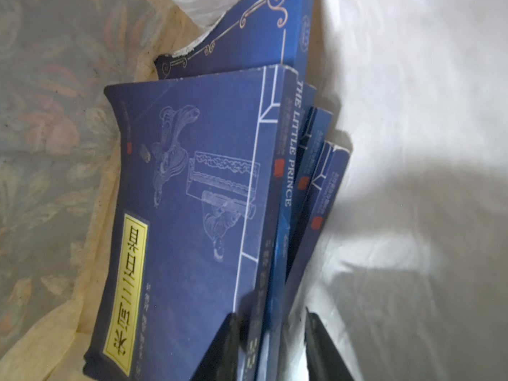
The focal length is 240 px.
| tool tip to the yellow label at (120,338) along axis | 3.2 centimeters. |
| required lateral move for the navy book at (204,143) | Left. |
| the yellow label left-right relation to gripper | Left. |
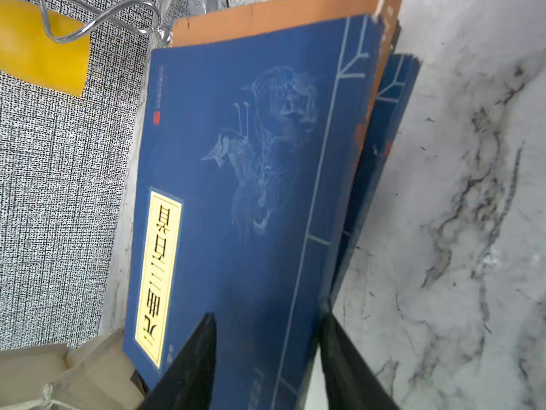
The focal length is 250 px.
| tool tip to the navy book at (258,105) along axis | 3.8 centimeters. |
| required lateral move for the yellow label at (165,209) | Left. |
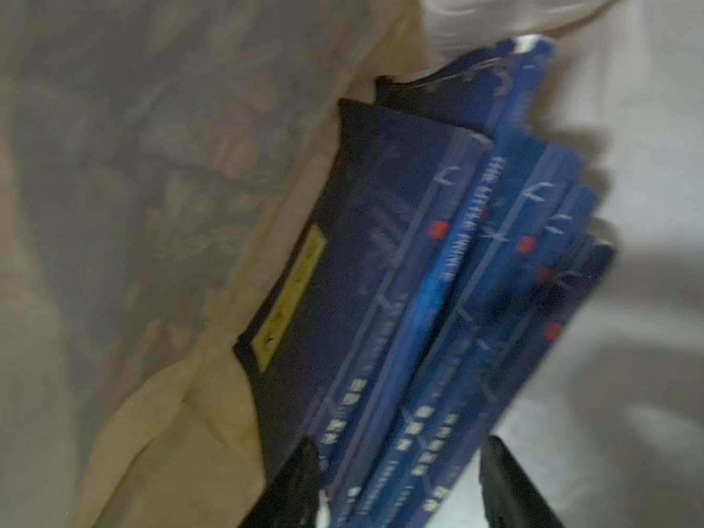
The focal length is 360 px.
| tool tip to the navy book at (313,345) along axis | 7.6 centimeters. |
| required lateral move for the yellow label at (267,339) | Left. |
